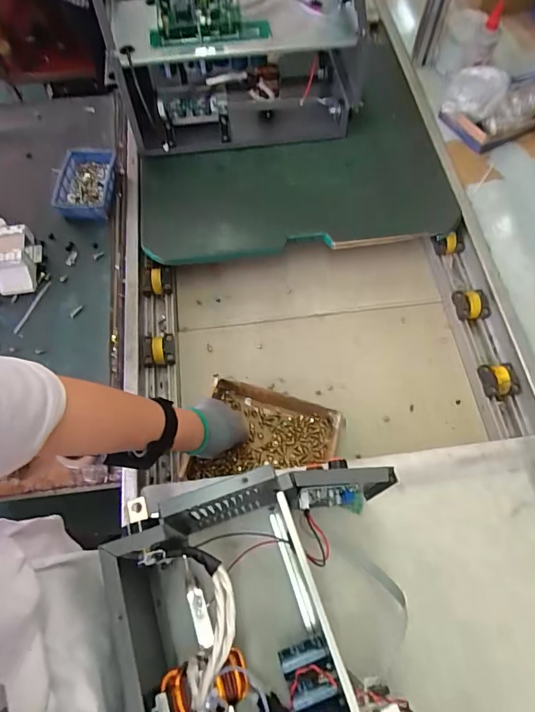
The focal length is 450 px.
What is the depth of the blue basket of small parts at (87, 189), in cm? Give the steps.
Edges: (83, 148), (83, 221)
Actual size ~ 13.6 cm
Apparent size = 221 - 148 = 73 px
Depth = focal length * actual size / apparent size = 450 * 13.6 / 73 = 83.8 cm
